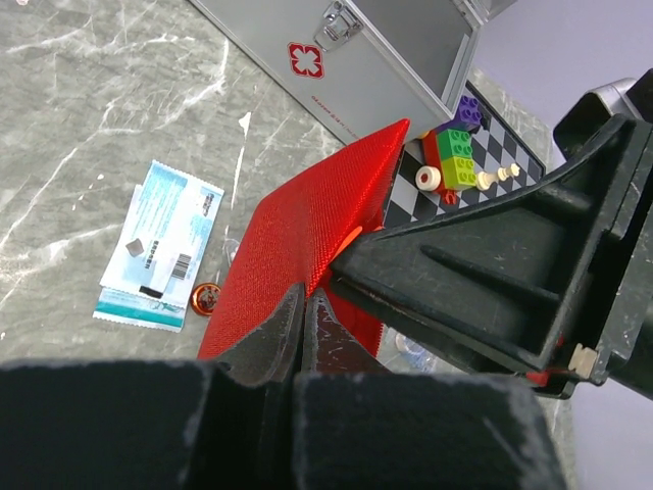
Depth of point (596,298) from the viewer, in cm?

13.4 cm

Depth of point (89,377) from the viewer, in cm?

3.4 cm

Depth of point (132,347) from the viewer, in cm?

27.8 cm

Depth of point (305,245) from the viewer, in cm?

16.4 cm

Depth of point (260,133) from the viewer, in cm?

37.5 cm

